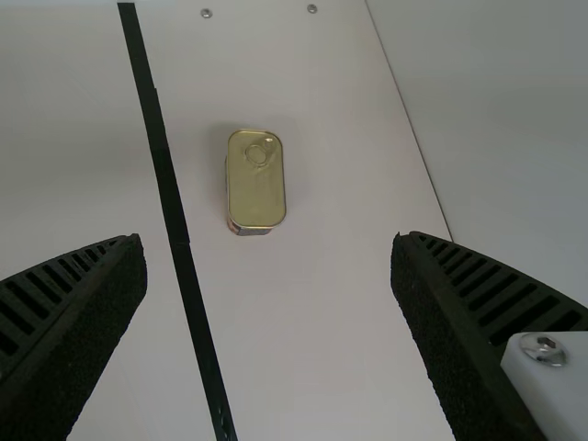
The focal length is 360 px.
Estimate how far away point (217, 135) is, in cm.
40.1
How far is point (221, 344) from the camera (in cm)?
34.8
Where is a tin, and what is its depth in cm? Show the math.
Position in the image: (256, 184)
Endpoints: (226, 183), (283, 181)
Size in the image = √((283 - 226)² + (183 - 181)²) = 57 px
Real size ≈ 5.5 cm
Distance from the camera = focal length · real size / size in the image = 360 · 5.5 / 57 = 34.7 cm
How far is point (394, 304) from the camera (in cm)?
40.2
